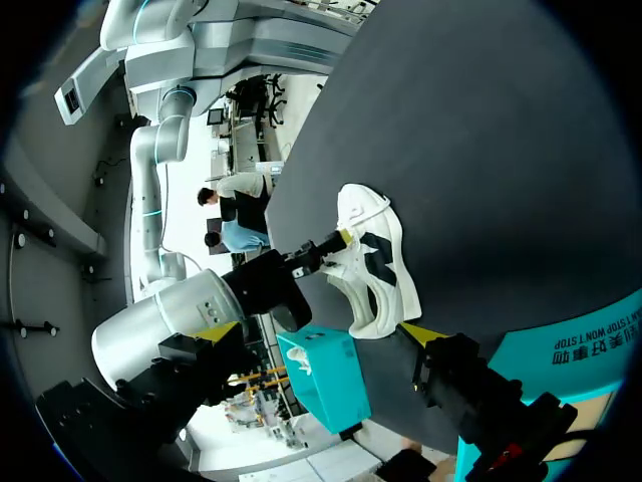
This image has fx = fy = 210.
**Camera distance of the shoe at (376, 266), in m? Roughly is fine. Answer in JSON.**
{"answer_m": 0.3}

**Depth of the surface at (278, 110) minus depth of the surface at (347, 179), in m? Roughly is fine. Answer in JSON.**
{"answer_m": 2.7}

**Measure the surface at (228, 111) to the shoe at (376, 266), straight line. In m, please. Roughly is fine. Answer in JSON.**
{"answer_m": 5.0}

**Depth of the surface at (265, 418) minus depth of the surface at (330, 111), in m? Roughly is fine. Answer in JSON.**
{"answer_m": 2.0}

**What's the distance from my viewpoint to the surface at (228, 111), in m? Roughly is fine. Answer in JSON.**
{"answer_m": 3.7}

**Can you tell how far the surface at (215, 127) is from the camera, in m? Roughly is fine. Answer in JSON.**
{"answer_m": 3.6}

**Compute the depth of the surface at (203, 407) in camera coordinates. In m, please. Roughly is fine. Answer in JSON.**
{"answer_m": 2.3}

